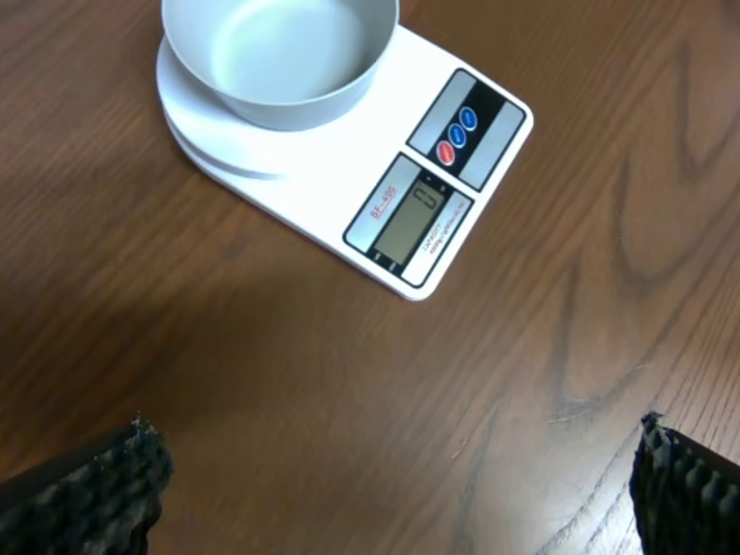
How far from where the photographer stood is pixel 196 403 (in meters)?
0.292

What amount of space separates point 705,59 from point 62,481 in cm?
45.0

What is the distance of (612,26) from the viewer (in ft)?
1.181

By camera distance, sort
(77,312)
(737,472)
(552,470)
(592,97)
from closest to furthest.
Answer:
1. (737,472)
2. (552,470)
3. (77,312)
4. (592,97)

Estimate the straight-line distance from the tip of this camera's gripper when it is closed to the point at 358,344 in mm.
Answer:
206

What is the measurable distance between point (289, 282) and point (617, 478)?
22.7 cm

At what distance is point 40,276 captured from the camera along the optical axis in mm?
310

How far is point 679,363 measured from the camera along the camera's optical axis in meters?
0.299

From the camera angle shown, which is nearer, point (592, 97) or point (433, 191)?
point (433, 191)

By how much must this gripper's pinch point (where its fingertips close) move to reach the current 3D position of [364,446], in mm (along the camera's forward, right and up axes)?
(192, -8, -63)

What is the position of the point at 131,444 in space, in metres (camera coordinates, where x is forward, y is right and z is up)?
(0.091, -0.042, -0.030)

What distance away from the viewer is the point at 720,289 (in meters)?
0.311

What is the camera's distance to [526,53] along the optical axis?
1.158ft

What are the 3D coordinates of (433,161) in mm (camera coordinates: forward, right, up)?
(310, 40, 72)

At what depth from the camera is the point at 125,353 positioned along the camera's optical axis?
0.299m

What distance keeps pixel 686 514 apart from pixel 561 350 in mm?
231

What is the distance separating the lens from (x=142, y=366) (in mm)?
297

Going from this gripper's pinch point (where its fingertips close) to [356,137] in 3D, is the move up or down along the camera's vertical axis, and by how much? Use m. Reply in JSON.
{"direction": "up", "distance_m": 0.119}

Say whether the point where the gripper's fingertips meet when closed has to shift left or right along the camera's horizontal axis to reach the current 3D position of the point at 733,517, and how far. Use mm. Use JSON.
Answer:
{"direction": "right", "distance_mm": 47}

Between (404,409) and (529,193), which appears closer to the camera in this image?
(404,409)

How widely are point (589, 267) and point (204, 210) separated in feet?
0.812

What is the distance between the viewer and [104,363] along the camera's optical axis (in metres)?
0.297

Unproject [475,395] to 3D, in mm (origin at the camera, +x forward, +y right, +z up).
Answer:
(294, 63, -70)

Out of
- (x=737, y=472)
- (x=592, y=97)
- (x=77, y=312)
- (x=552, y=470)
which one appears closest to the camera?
(x=737, y=472)

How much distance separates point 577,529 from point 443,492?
80 millimetres

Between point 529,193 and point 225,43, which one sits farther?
point 529,193

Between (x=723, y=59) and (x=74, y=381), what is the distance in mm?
491
